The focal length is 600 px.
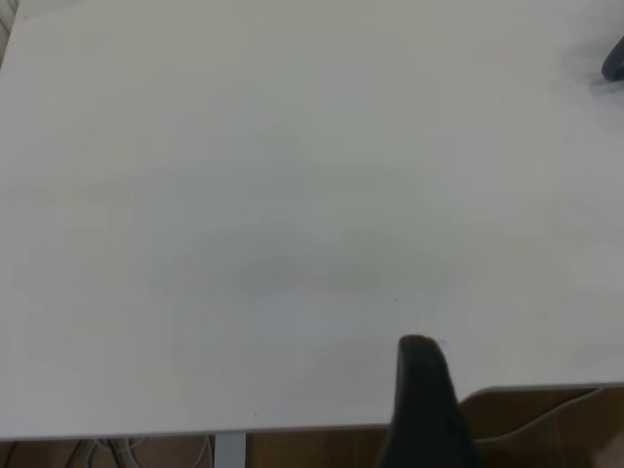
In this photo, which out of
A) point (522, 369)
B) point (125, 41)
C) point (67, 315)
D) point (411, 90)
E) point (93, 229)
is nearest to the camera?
point (522, 369)

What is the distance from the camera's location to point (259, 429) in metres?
0.456

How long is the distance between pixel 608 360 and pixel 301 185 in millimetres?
290

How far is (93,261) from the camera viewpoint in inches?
20.44

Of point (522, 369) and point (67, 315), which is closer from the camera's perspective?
point (522, 369)

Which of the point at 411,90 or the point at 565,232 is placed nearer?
the point at 565,232

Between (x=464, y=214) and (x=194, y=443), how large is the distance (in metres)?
0.887

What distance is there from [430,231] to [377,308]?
0.280 ft

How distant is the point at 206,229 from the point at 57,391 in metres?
0.175

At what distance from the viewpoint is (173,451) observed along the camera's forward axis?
1.200 metres

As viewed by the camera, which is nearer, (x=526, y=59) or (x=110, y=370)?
(x=110, y=370)

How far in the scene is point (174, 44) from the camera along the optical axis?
2.042 feet

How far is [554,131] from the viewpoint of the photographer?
561 mm

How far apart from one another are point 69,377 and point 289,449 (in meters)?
0.758

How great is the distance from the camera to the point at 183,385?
0.471 metres

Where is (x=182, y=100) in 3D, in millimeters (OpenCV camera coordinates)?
(-134, -138, 591)

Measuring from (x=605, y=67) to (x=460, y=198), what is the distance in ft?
0.606

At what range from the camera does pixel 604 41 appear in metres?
0.604

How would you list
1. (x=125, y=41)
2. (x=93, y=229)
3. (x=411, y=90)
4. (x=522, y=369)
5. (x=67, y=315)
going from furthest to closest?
(x=125, y=41) → (x=411, y=90) → (x=93, y=229) → (x=67, y=315) → (x=522, y=369)

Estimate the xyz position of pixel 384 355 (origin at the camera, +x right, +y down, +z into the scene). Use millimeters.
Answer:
(13, 22, 114)

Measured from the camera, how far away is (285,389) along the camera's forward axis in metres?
0.466

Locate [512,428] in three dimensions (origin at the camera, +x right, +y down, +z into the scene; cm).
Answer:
(36.8, 35.7, 114.5)

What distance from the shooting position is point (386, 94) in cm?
58.6
